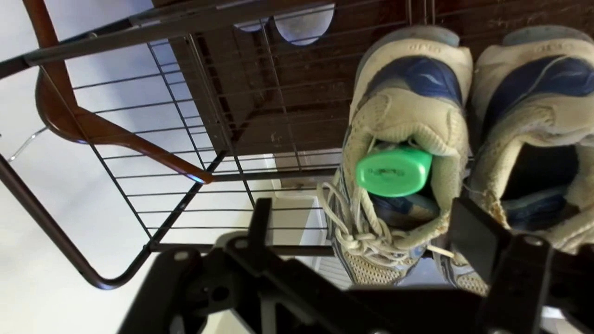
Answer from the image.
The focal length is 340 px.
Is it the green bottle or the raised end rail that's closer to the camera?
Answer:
The green bottle.
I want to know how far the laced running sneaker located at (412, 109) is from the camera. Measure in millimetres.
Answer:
195 mm.
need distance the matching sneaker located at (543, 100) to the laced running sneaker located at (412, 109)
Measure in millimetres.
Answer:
73 mm.
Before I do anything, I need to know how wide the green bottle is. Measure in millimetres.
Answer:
29 mm.
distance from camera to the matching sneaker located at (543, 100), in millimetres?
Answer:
192 mm.
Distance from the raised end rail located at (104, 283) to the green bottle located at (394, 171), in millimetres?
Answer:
415 mm.
